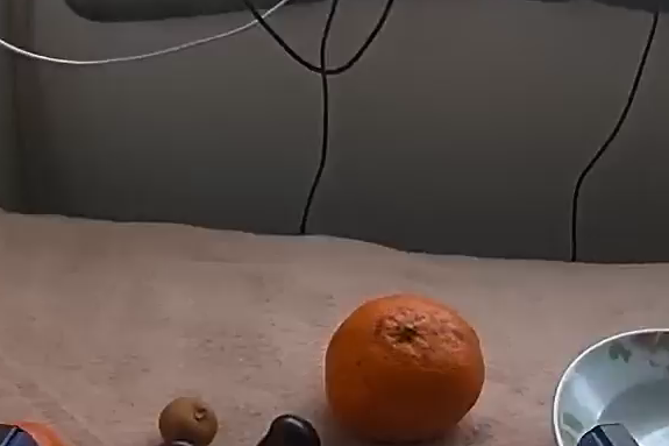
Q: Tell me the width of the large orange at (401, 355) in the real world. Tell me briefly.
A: Close to 7.1 centimeters.
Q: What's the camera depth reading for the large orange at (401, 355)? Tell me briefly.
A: I'd say 30.0 centimeters.
